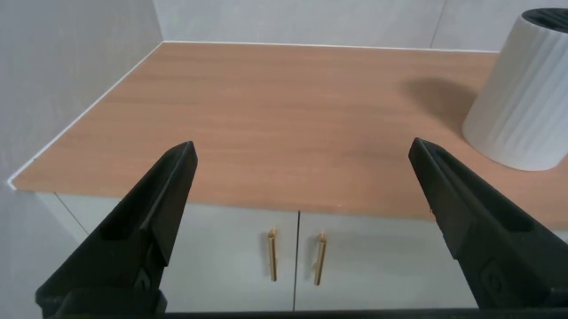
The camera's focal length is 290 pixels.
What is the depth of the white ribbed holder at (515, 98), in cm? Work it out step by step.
Actual span ≈ 21.1 cm
Edge pixels: (515, 22), (515, 168)
Apparent span = 168 - 22 = 146 px
Depth = focal length * actual span / apparent span = 290 * 21.1 / 146 = 41.9 cm
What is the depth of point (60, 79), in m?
0.501
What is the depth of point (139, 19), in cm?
69.3
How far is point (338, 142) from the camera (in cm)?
47.3
